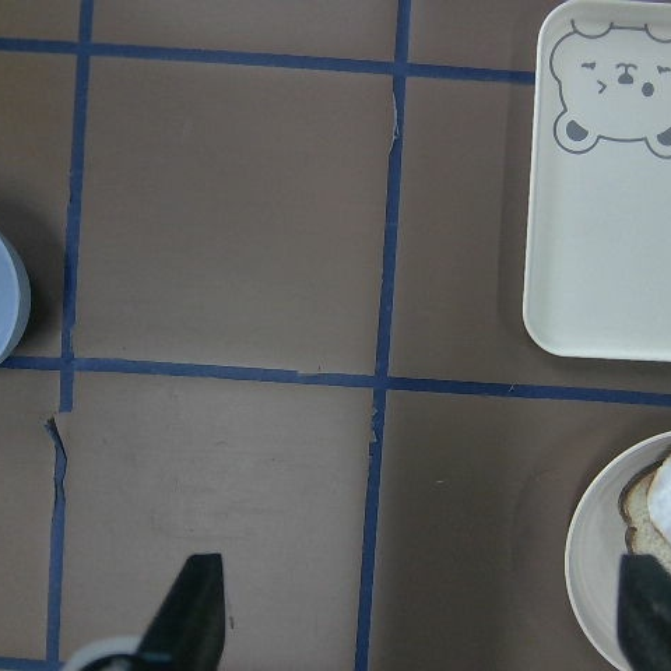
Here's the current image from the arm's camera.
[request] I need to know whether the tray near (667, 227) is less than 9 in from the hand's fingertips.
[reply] No.
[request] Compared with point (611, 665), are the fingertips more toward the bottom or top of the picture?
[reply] The fingertips are nearer the top of the picture than point (611, 665).
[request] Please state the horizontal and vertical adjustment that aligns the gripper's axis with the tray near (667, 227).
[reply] The alignment correction needed for the tray near (667, 227) in the gripper's frame is 219 mm to the right and 106 mm up.
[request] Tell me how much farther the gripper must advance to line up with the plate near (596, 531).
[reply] I'd say 324 mm.
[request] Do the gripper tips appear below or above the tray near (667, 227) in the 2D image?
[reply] In the 2D image, the gripper tips are below the tray near (667, 227).
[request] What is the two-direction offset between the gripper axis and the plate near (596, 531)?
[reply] Move 164 mm to the right and 127 mm down.
